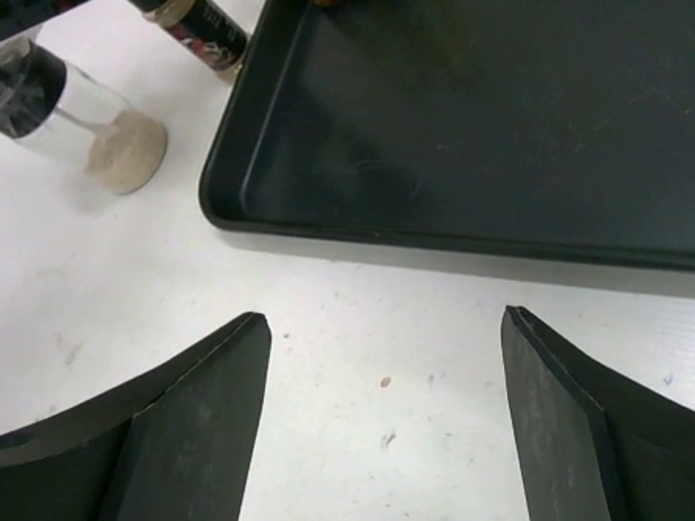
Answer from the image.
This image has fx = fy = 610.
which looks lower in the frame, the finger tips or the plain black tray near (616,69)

the finger tips

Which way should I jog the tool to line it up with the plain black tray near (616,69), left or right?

right

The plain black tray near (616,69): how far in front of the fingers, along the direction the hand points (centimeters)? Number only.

18

